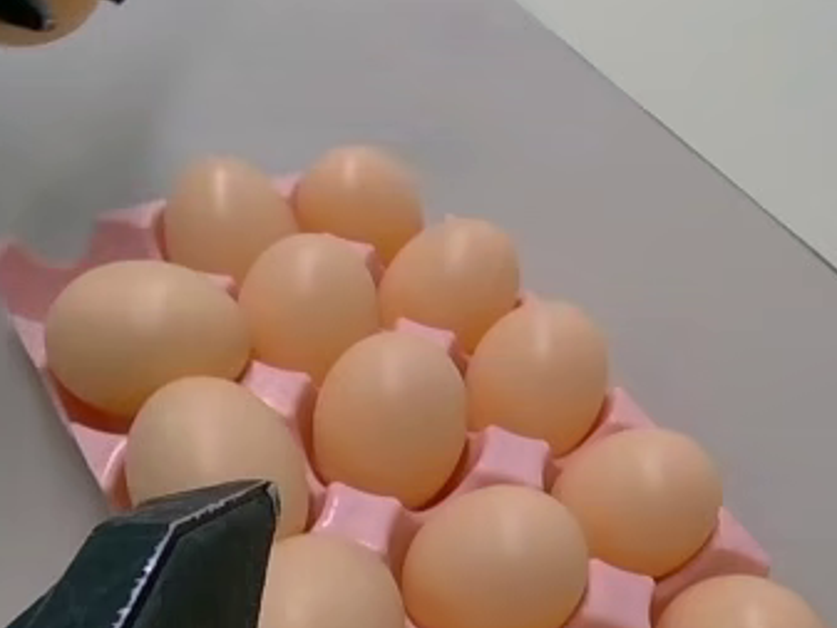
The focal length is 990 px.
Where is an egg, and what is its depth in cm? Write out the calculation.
Location: (140, 323)
Opposite edges: (47, 365), (229, 299)
Span in the image = sqrt((229 - 47)**2 + (365 - 299)**2) = 194 px
True span ~ 4.9 cm
Distance from the camera = focal length * true span / span in the image = 990 * 4.9 / 194 = 25.0 cm
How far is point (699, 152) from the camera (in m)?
0.448
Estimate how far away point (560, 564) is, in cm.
22.4
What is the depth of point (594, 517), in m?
0.251
